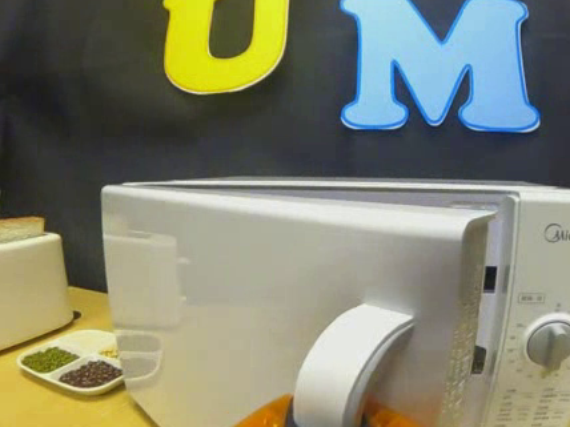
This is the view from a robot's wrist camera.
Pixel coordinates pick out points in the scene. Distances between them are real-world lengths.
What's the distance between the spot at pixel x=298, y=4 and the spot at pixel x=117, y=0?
~45.4 centimeters
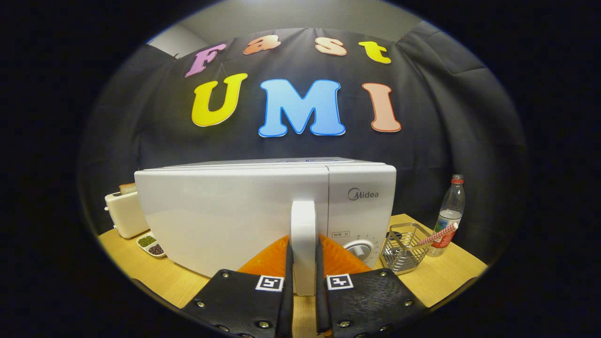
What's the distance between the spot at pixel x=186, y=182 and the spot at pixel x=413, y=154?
~74.7 centimeters
